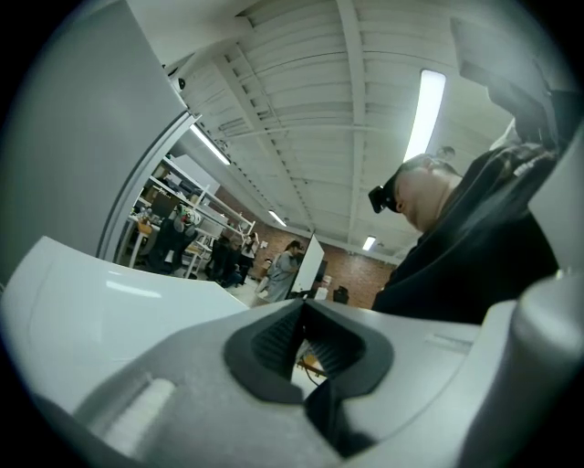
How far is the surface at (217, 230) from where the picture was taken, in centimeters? 440.1 centimeters.
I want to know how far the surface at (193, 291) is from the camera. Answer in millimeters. 270 millimeters.
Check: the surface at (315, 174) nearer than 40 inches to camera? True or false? False.
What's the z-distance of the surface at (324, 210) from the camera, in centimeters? 371.9 centimeters.
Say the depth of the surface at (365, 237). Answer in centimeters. 399.0 centimeters.
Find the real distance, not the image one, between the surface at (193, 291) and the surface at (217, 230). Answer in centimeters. 483.3 centimeters.
